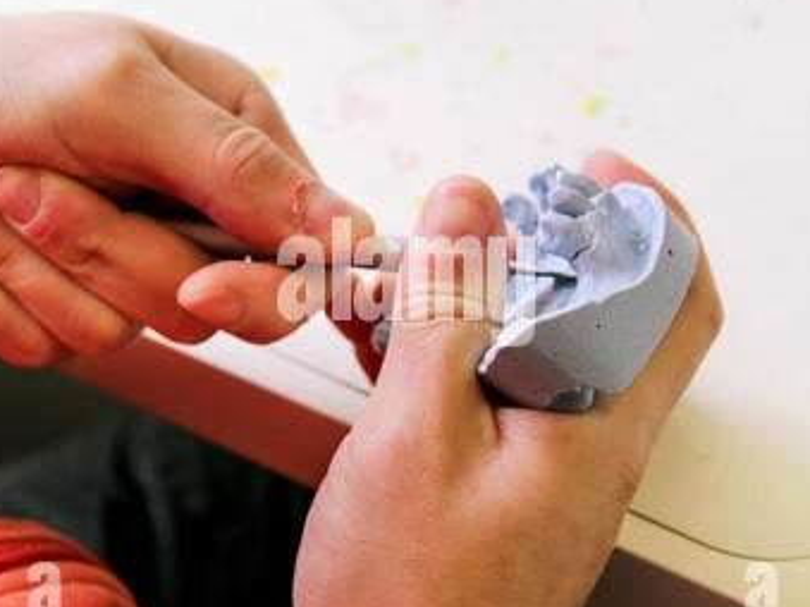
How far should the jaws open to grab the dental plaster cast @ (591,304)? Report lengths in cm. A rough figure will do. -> A grasp on the dental plaster cast @ (591,304) requires a jaw opening of about 6 centimeters.
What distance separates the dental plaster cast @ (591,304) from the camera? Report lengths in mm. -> The dental plaster cast @ (591,304) appears at a camera distance of 328 millimeters.
